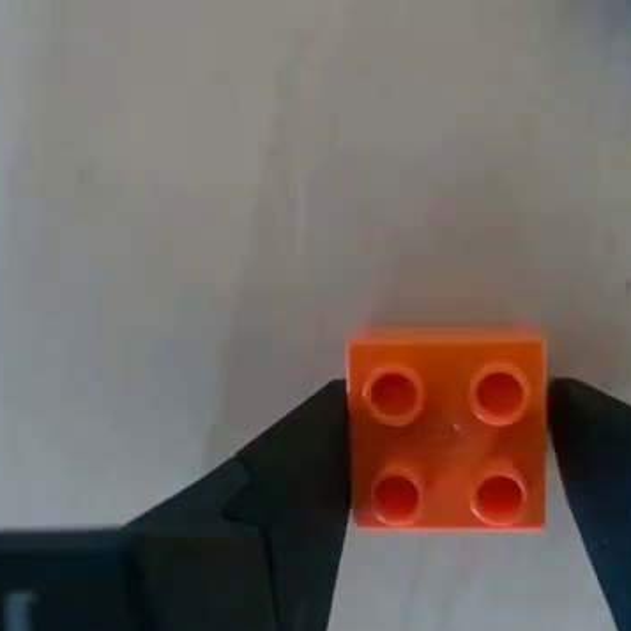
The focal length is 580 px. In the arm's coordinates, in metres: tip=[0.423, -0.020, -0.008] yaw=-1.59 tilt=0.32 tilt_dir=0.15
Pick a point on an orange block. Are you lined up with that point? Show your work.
Orange block: pixel (449, 455)
Where the gripper would land: (453, 415)
Error right in the image ~ -0.002 m
Error up in the image ~ -0.003 m
Image right, in the arm's axes = (cos(yaw), sin(yaw)) = (cos(-1.59), sin(-1.59)) = (-0.019, -1.000)
Image up, in the arm's axes = (-sin(yaw), cos(yaw)) = (1.000, -0.019)
Move = error right * image right + error up * image up = -0.002 * (-0.019, -1.000) + (-0.003) * (1.000, -0.019) = (-0.003, 0.002) m
New position = tip + move = (0.423, -0.020) + (-0.003, 0.002) = (0.420, -0.018) m
Distance to move = sqrt((-0.003)**2 + 0.002**2) = 0.004 m
Lined up (within 0.02 m)? 0.004 < 0.02, so yes
